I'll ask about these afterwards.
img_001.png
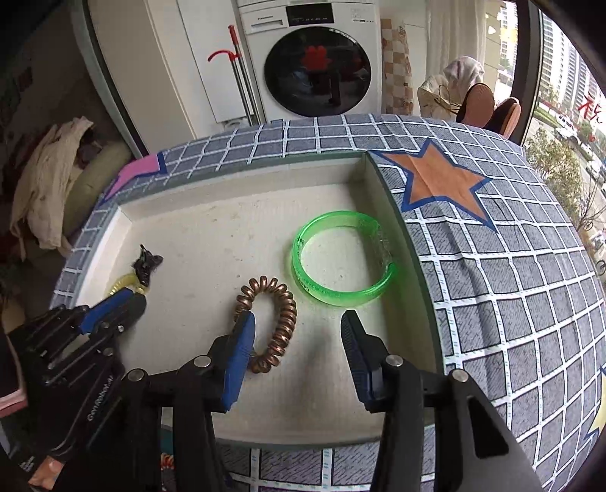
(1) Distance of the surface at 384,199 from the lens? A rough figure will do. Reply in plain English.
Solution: Its depth is about 161 mm.
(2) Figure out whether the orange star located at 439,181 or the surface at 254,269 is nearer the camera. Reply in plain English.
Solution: The surface at 254,269 is closer to the camera.
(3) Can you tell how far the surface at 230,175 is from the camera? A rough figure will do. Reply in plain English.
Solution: The depth is 205 mm.
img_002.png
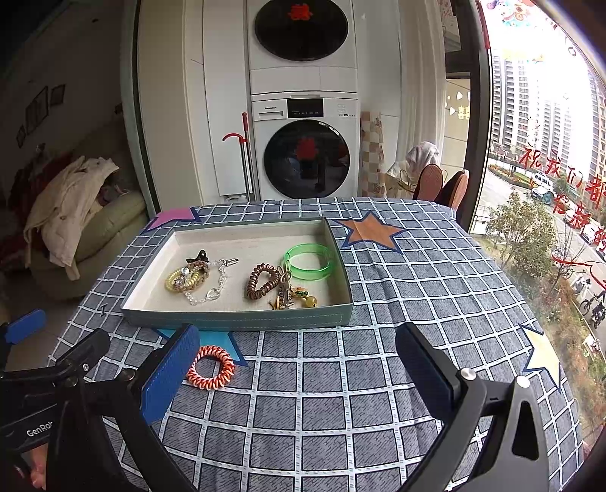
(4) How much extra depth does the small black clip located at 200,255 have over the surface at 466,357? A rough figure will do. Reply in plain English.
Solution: Looks like 148 mm.
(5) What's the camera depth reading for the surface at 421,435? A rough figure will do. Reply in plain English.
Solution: 138 mm, roughly.
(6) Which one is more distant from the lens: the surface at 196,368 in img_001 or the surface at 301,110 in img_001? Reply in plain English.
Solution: I think the surface at 301,110 in img_001.
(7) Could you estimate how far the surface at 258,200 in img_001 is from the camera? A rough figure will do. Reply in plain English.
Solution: Approximately 215 mm.
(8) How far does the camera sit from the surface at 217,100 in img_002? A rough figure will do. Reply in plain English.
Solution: The depth is 1036 mm.
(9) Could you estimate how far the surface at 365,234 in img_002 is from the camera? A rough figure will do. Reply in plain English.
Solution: 418 mm.
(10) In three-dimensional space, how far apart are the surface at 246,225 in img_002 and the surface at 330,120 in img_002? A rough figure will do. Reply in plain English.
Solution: That's roughly 1035 mm.
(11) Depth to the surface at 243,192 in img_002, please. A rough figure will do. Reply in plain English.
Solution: About 1391 mm.
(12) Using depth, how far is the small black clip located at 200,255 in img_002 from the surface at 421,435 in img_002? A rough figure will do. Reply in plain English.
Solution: 367 mm or so.
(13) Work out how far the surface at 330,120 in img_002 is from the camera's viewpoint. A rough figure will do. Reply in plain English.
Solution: Estimated at 1110 mm.
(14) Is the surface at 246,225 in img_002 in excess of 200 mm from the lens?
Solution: yes
